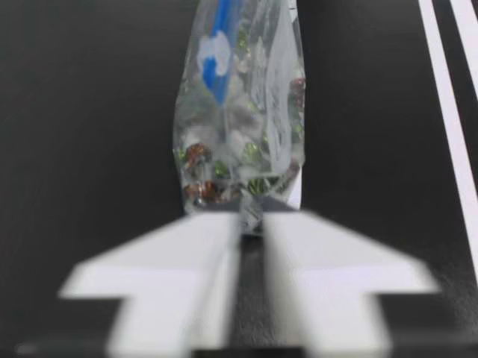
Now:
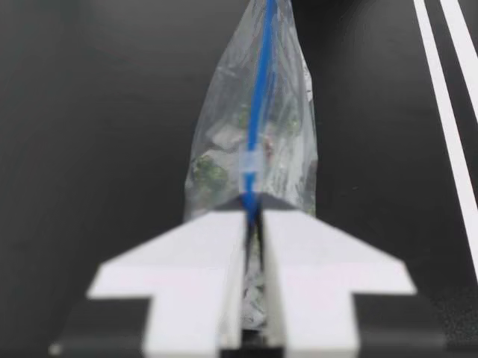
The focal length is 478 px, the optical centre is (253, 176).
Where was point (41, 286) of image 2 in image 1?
[48, 200]
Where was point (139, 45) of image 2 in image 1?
out of view
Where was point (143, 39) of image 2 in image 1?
out of view
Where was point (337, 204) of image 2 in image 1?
[328, 123]
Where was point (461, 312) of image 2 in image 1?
[442, 216]
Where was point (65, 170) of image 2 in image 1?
[65, 97]
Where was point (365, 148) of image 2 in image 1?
[355, 72]
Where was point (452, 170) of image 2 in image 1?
[438, 91]
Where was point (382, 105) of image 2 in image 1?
[371, 32]
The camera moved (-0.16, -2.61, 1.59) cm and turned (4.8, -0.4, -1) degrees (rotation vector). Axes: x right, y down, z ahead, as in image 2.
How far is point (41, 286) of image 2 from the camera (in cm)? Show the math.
Same point in image 1: (48, 200)
Lens distortion: small
Corrected for the turn = (48, 200) rotated by (-4.8, 0.4, 1) degrees = (50, 237)
Disparity in y = 237 - 286 = -49 px
Pixels from centre = 237 - 176 = 61 px
Depth = (focal length * move down - pixels from centre * move ahead) / disparity = (478 * (-2.61) - 61 * 1.59) / (-49) = (-1247.58 - 96.99) / (-49) = -1344.57 / (-49) = 27.4 cm
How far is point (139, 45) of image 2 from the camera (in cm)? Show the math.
Same point in image 1: out of view, so can't triangulate
Depth: about 41.5 cm
